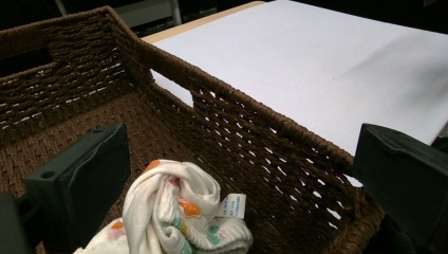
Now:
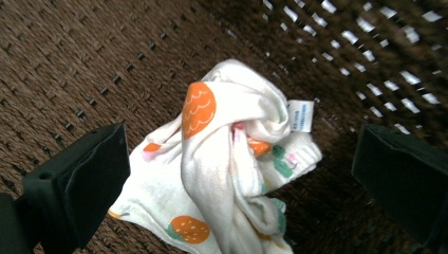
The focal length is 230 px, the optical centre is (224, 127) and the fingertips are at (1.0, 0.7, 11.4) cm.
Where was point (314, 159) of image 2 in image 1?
[241, 234]
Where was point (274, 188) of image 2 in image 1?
[198, 247]
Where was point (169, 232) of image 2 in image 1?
out of view
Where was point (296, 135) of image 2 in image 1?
[230, 218]
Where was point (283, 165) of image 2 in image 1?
[214, 237]
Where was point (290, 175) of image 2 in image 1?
[217, 243]
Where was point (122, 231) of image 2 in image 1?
out of view
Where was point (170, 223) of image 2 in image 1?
out of view
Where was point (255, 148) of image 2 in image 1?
[184, 206]
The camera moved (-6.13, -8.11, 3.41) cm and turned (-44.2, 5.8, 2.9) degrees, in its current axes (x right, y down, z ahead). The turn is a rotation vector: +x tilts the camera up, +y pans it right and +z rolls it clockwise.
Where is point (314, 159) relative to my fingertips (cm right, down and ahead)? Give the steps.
In image 1: (241, 234)
Lens distortion: small
Without the rotation = (241, 234) rotated by (44.2, -5.8, -2.9) degrees = (217, 46)
Shift in y = 46 − 159 = -113 px
Pixels from centre = 46 − 127 = -81 px
Depth = (focal length × move down − pixels from centre × move ahead) ÷ shift = (230 × (-8.11) − (-81) × 3.41) ÷ (-113) = (-1865.3 − (-276.21)) ÷ (-113) = -1589.09 ÷ (-113) = 14.1 cm
Right of the camera = (x − centre x) × depth ÷ focal length = (314 − 224) × 14.1 ÷ 230 = 5.5 cm
Down from the camera = (y − centre y) × depth ÷ focal length = (159 − 127) × 14.1 ÷ 230 = 2.0 cm
Offset = (right, down, depth) − fingertips = (5.5, 2.0, 14.1) − (1.0, 0.7, 11.4) = (4.5, 1.3, 2.7) cm
Between the fingers? no
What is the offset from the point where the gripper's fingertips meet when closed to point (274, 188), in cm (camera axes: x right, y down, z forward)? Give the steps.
In image 1: (198, 247)
Lens distortion: small
Without the rotation = (198, 247) rotated by (44.2, -5.8, -2.9) degrees = (177, 60)
Shift in y = 60 − 188 = -128 px
Pixels from centre = 60 − 127 = -67 px
Depth = (focal length × move down − pixels from centre × move ahead) ÷ shift = (230 × (-8.11) − (-67) × 3.41) ÷ (-128) = (-1865.3 − (-228.47)) ÷ (-128) = -1636.83 ÷ (-128) = 12.8 cm
Right of the camera = (x − centre x) × depth ÷ focal length = (274 − 224) × 12.8 ÷ 230 = 2.8 cm
Down from the camera = (y − centre y) × depth ÷ focal length = (188 − 127) × 12.8 ÷ 230 = 3.4 cm
Offset = (right, down, depth) − fingertips = (2.8, 3.4, 12.8) − (1.0, 0.7, 11.4) = (1.8, 2.7, 1.4) cm
Between the fingers? no
